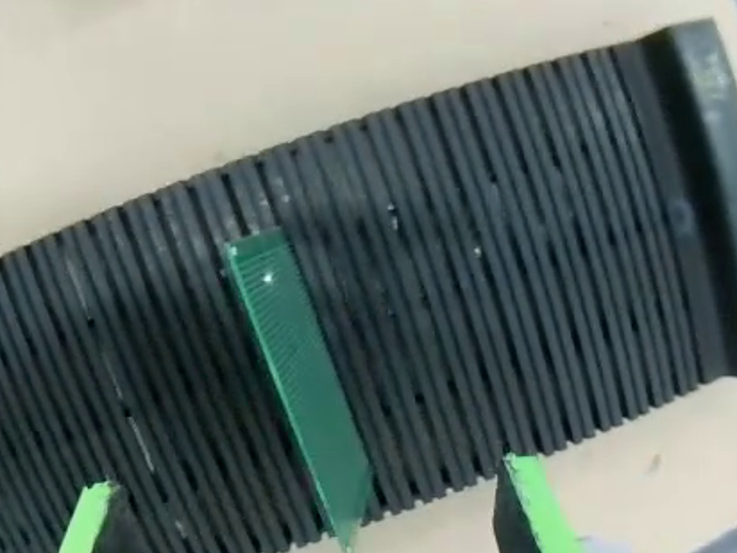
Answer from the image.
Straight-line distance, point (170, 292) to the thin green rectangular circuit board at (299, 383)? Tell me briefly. The distance is about 8.0 centimetres.
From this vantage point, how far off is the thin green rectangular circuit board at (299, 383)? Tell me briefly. Roughly 22.9 centimetres from the viewpoint.
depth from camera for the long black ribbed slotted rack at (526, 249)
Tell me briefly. Somewhere near 28.7 centimetres.
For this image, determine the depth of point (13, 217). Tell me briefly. Maybe 28.0 centimetres.
